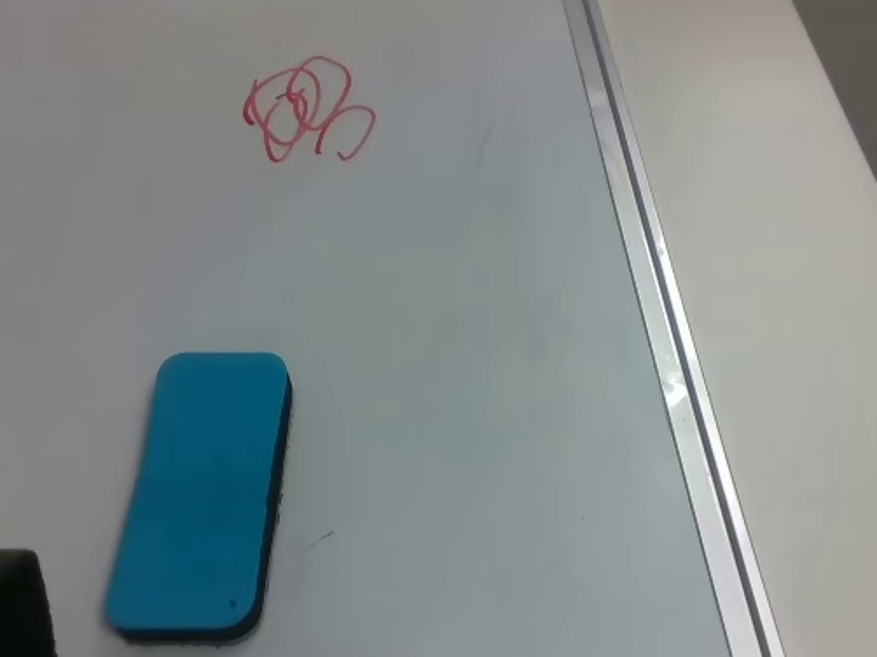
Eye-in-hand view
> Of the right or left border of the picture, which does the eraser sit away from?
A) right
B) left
A
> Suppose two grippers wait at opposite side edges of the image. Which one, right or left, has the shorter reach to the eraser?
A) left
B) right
A
